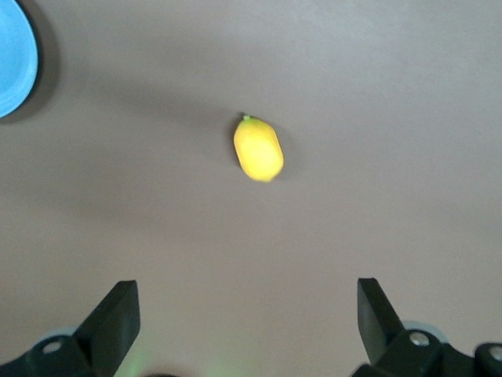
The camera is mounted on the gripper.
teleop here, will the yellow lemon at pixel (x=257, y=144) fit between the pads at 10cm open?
yes
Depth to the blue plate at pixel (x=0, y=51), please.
47.5cm
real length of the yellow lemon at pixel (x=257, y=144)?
9.0cm
